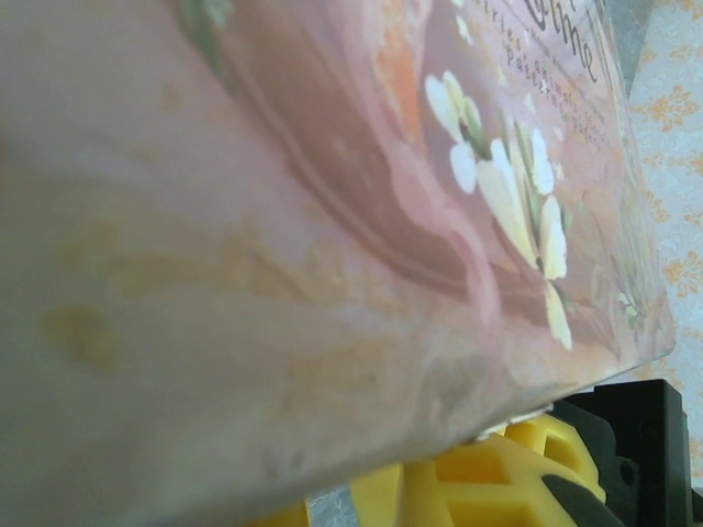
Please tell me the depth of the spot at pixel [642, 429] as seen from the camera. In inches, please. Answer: 5.2 in
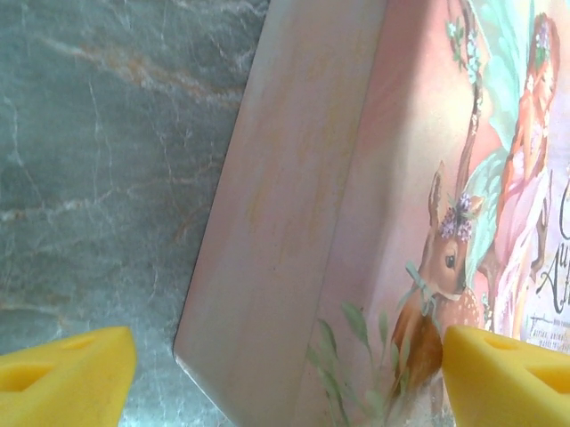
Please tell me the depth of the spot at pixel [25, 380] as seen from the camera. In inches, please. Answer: 2.8 in
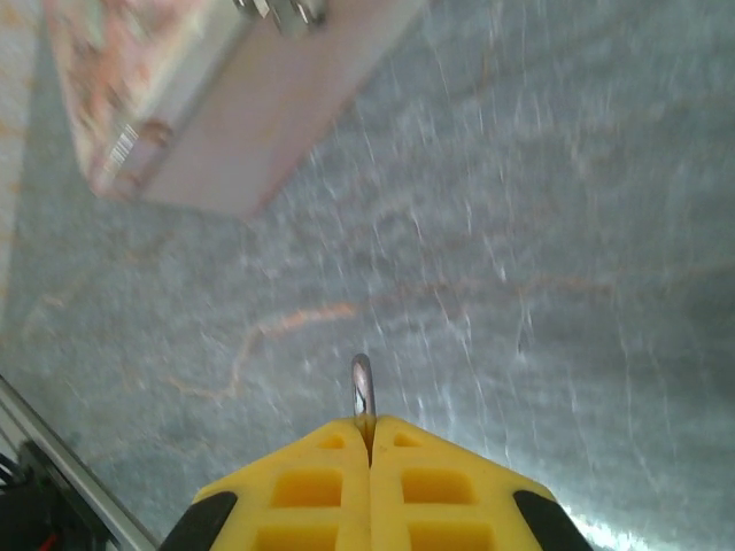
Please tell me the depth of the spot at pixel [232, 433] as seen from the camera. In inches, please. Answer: 10.4 in
